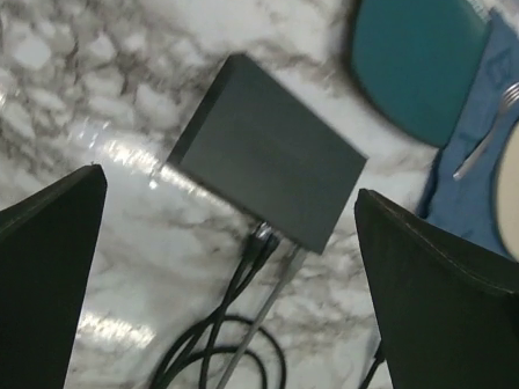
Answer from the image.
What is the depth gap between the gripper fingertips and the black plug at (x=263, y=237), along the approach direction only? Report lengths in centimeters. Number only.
9.6
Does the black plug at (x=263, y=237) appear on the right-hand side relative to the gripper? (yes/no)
yes
